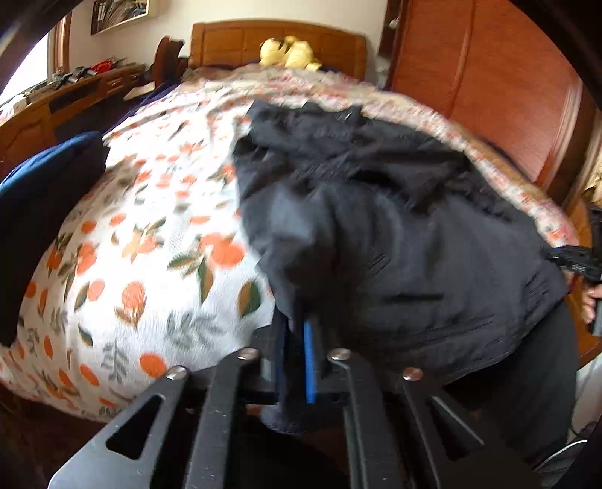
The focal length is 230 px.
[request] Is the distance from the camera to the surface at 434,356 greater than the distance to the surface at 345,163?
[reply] No.
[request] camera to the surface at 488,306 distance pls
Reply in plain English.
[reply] 13.0 centimetres from the camera.
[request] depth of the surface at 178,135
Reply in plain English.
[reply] Approximately 35.5 centimetres.
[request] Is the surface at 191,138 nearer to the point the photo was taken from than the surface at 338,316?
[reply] No.
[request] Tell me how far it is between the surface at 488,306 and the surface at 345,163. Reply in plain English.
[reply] Looks like 22.2 centimetres.
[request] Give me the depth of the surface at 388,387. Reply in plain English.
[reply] 6.3 centimetres, roughly.
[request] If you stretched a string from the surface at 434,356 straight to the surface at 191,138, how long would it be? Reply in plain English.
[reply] I'd say 43.8 centimetres.
